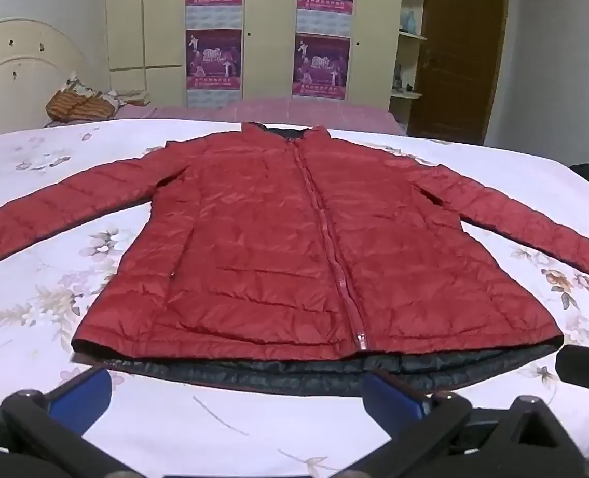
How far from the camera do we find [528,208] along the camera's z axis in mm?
630

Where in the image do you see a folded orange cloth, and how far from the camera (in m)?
[82,104], 1.757 m

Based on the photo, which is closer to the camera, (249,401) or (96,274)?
(249,401)

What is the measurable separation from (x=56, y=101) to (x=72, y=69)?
0.30 meters

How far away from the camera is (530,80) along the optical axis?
8.784 feet

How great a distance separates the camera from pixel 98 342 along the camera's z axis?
0.26 m

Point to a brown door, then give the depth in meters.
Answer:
(461, 42), 2.859 meters

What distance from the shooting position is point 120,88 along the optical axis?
2.50m

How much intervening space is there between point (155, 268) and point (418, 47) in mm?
3275

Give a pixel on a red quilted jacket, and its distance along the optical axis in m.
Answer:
(290,249), 0.406 m

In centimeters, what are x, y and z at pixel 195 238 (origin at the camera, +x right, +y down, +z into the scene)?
(-10.7, -0.1, 40.9)

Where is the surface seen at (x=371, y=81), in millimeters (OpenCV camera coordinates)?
(595, -1165, 2665)

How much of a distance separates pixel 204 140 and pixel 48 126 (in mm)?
1450

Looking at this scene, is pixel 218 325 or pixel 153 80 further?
pixel 153 80

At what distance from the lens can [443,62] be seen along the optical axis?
2.97 metres

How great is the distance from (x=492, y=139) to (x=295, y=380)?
150.22 inches

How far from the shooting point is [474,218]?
558 millimetres

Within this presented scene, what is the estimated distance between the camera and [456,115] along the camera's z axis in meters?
3.25

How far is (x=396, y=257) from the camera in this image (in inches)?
16.41
